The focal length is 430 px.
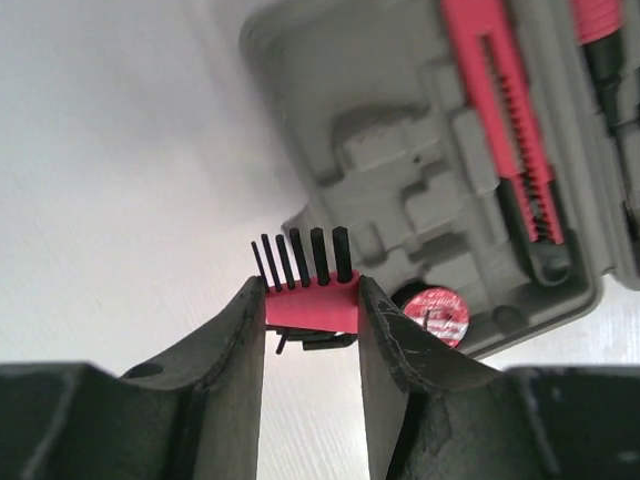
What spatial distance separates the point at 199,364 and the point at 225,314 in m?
0.032

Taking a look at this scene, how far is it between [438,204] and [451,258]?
0.105ft

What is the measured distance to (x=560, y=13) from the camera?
0.589ft

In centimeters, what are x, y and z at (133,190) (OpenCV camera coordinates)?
(-9.3, -2.5, 21.5)

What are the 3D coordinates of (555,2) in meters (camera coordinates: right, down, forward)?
(0.099, -0.100, 0.178)

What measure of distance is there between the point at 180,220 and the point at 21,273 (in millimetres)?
90

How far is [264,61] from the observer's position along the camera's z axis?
0.613ft

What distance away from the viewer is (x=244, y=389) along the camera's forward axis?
0.297ft

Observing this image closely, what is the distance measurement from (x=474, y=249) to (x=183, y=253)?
0.506ft

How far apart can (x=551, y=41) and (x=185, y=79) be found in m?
0.164

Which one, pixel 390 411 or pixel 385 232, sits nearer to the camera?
pixel 390 411

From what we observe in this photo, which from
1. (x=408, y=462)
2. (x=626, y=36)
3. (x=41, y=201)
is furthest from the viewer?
(x=41, y=201)

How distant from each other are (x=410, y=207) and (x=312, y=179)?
0.164ft

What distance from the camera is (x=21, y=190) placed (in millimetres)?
211

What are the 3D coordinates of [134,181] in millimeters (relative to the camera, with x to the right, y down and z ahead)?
(-92, -29, 213)

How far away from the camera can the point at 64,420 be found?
0.034m

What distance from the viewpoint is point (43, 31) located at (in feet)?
0.618

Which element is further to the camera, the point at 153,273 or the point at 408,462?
the point at 153,273

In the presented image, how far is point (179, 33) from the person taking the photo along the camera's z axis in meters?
0.193

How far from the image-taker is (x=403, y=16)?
19.2 cm

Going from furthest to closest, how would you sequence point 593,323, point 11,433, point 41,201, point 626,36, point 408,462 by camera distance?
point 593,323 > point 41,201 > point 626,36 > point 408,462 > point 11,433

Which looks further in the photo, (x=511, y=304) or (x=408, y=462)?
(x=511, y=304)

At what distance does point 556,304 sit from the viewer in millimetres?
232
